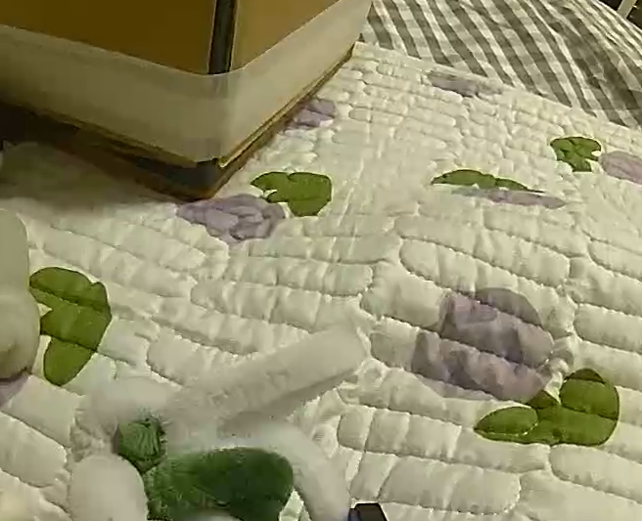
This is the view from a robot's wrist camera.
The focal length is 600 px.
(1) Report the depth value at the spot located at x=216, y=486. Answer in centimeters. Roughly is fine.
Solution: 9
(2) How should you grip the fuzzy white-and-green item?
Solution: Gently, without squashing or pulling it
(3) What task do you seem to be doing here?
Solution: You seem to be reaching for a fuzzy white-and-green item on a quilted cover.
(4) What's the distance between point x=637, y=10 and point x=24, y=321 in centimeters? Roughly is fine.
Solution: 248
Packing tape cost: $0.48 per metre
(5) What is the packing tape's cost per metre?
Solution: $0.48
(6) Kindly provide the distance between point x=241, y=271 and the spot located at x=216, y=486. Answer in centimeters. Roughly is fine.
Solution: 12
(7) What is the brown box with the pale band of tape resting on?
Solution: A white quilted cover
